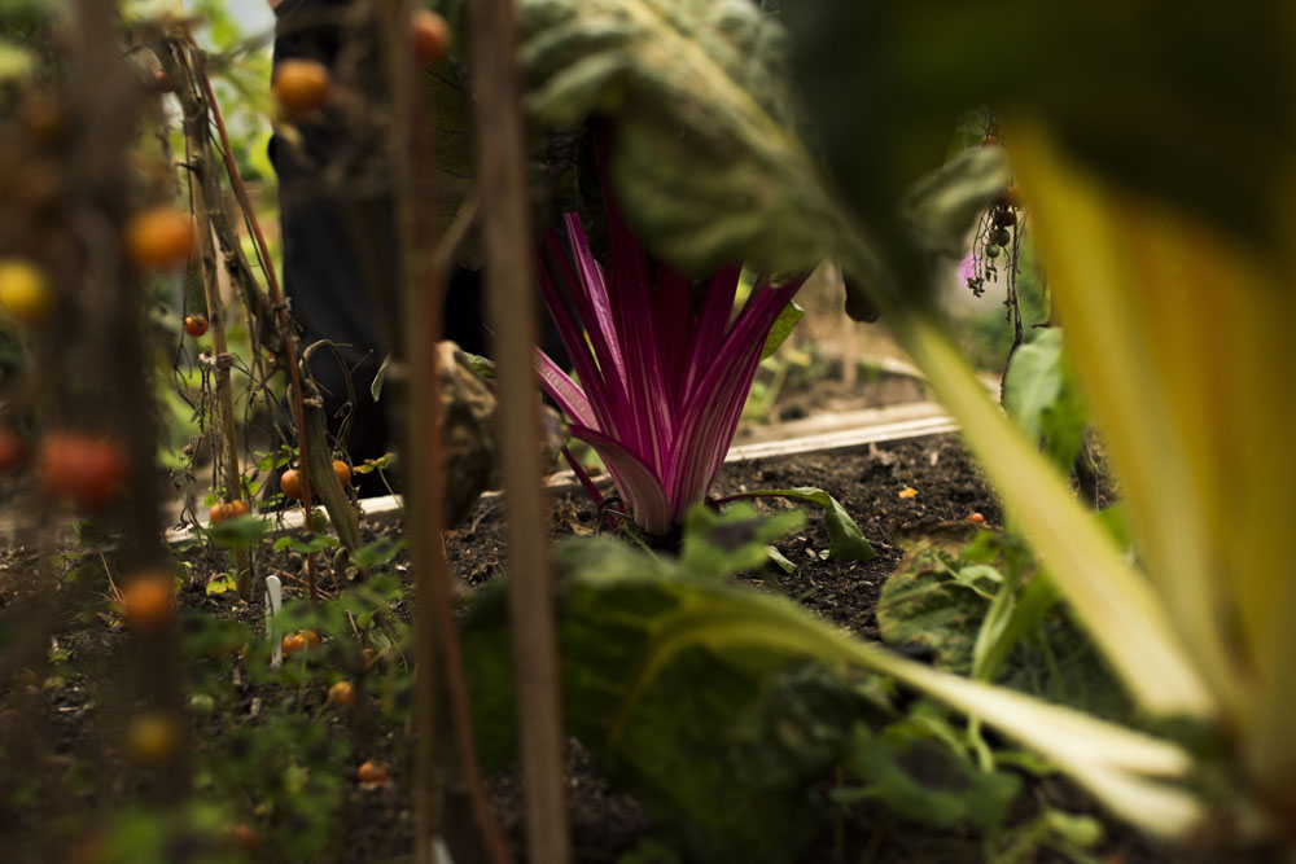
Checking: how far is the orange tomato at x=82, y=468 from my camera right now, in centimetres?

49 cm.

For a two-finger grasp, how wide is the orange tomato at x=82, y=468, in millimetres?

25 mm.

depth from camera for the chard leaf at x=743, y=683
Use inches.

24 in.

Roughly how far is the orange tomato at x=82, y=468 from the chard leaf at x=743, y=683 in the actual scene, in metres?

0.29 m.

